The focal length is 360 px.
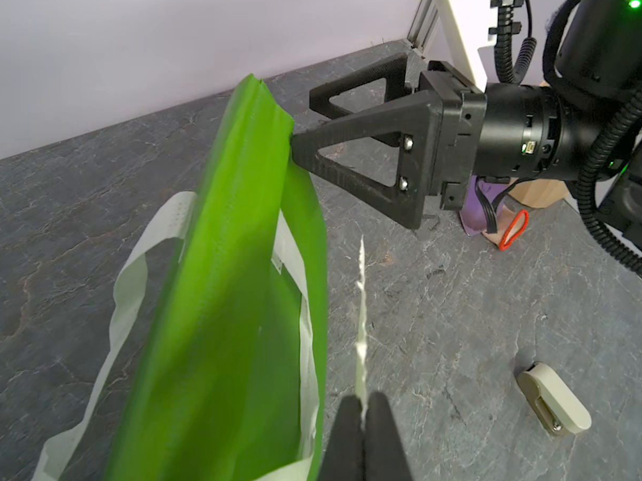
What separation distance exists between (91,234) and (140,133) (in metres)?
0.130

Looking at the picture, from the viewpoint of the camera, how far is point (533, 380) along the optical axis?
35.8 cm

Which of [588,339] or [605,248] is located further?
[588,339]

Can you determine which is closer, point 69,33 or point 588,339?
point 69,33

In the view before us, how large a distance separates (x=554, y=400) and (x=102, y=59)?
0.563 metres

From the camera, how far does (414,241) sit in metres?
0.437

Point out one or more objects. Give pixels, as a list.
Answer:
- green bag (221, 284)

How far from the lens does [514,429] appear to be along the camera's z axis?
359 millimetres

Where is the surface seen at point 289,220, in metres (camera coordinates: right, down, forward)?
(-0.014, -0.009, 0.174)

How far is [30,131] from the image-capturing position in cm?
39.6

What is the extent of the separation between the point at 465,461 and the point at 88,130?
51.5 cm

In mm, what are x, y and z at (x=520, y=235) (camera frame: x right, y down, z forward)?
(279, -7, 471)

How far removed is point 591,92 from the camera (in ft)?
0.511

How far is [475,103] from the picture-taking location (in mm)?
157

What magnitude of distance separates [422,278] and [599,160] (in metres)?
0.268

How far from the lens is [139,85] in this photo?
0.424 m

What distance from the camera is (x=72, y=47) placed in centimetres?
36.2

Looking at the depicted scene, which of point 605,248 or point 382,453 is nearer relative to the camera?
point 382,453
